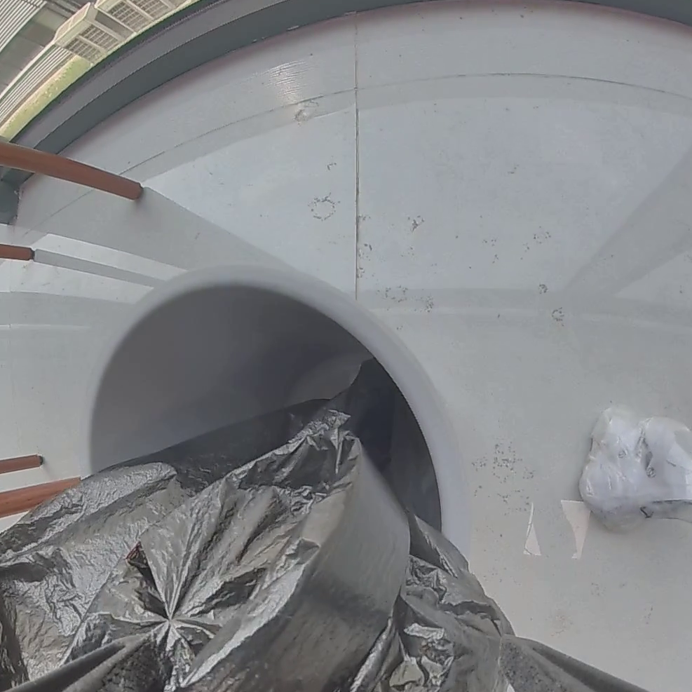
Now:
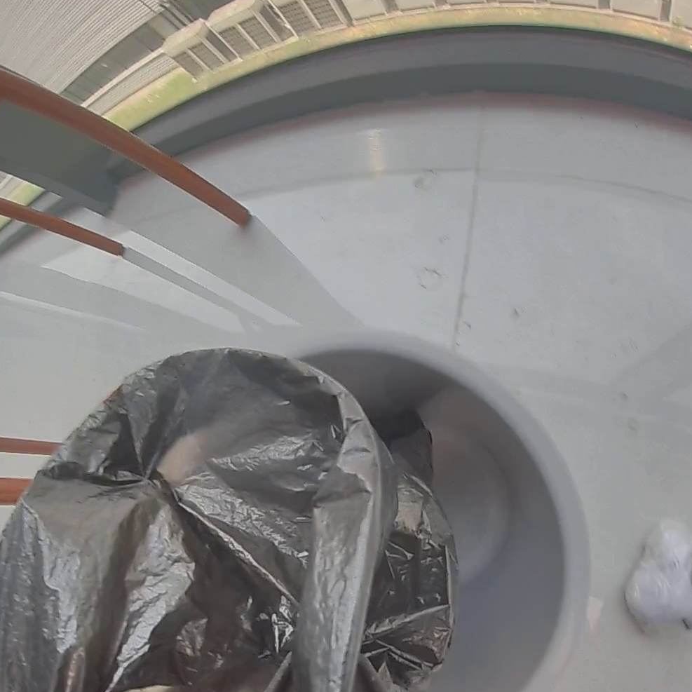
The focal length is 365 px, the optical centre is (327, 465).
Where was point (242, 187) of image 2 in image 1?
[135, 160]
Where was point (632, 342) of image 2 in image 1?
[543, 231]
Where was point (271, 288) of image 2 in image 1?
[175, 254]
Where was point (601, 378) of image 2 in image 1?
[516, 274]
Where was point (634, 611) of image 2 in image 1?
[592, 508]
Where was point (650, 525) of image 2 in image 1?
[595, 417]
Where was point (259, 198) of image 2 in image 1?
[151, 167]
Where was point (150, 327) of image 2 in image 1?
[73, 321]
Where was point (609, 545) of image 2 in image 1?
[554, 443]
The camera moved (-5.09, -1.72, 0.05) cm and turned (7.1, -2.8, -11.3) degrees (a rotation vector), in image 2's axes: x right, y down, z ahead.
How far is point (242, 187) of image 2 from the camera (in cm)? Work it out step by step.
In image 1: (135, 160)
Lens distortion: too large to triangulate
Estimated depth ≈ 48.2 cm
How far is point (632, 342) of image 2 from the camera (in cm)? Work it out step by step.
In image 1: (543, 231)
Lens distortion: too large to triangulate
Estimated depth ≈ 28.4 cm
